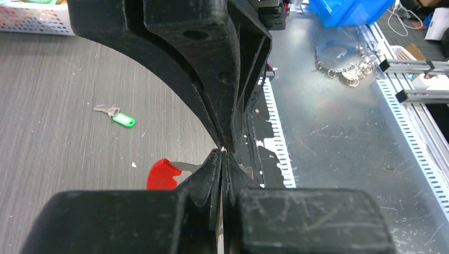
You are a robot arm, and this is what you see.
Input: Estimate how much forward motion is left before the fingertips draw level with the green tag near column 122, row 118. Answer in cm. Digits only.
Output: 23.4
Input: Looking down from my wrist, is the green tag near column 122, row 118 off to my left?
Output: Yes.
